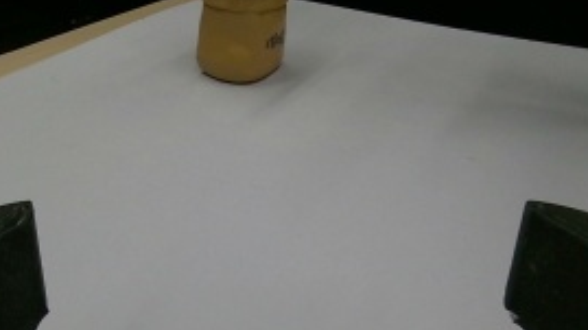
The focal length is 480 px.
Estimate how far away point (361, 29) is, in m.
0.54
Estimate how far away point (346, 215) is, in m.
0.27
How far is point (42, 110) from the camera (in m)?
0.37
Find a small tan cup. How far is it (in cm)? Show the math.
Pixel: (241, 36)
Opposite edges: (201, 21), (284, 27)
Apparent span = sqrt((284 - 201)^2 + (27 - 21)^2) = 83 px
True span: about 7.0 cm
Distance from the camera = focal length * true span / apparent span = 480 * 7.0 / 83 = 40.5 cm
